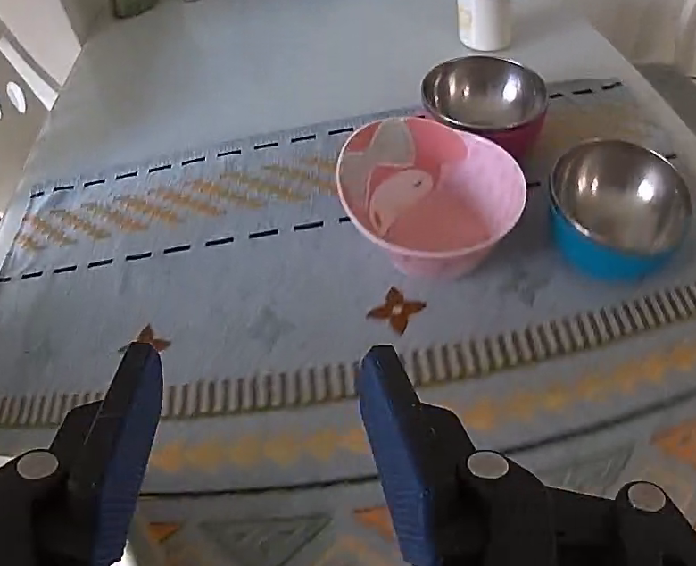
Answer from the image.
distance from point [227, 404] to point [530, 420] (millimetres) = 211
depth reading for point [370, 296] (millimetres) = 430
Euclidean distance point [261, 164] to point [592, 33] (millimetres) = 480
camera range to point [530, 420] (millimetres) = 351
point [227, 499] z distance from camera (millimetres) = 340
